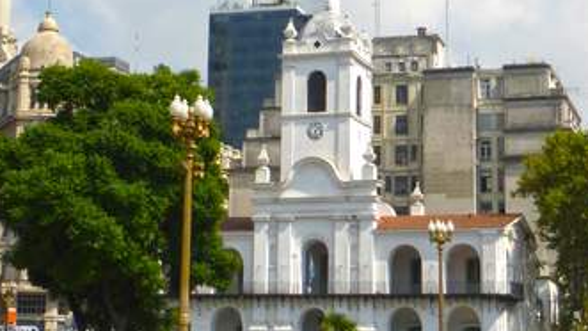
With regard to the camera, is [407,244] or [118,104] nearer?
[118,104]

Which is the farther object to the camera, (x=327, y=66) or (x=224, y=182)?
(x=327, y=66)

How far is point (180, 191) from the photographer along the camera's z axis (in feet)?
167

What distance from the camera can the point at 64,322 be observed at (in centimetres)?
7884

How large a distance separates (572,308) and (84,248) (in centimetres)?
3121

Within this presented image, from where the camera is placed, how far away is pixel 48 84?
51563mm

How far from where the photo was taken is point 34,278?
50110 mm

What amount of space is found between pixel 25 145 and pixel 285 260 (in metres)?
20.1

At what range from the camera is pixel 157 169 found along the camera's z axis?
4976 cm

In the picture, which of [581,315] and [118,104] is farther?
[581,315]

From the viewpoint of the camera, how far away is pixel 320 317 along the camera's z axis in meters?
65.0

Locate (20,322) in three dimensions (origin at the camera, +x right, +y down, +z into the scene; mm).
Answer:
(-17209, 9873, 78447)

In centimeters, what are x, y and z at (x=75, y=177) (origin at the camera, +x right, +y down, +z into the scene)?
(-831, 43, 4725)

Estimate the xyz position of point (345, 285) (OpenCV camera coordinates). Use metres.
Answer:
(2.66, 6.19, 64.55)

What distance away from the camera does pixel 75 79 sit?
51219 mm

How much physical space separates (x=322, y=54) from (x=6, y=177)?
24.0 meters

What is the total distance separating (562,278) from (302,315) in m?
15.8

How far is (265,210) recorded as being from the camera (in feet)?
218

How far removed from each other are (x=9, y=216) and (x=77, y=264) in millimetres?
3166

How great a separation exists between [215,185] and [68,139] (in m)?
6.61

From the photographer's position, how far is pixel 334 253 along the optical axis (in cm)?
6511
